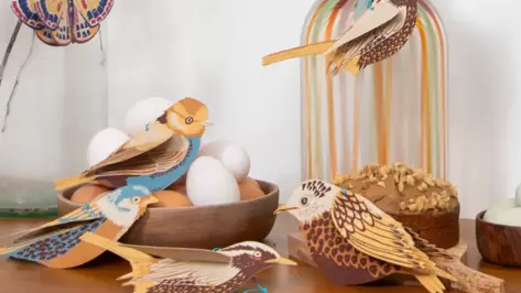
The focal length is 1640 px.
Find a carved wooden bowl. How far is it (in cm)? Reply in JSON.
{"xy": [201, 223], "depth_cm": 132.9}
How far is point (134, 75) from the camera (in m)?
1.644
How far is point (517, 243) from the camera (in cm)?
133.4
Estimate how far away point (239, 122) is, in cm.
160.4
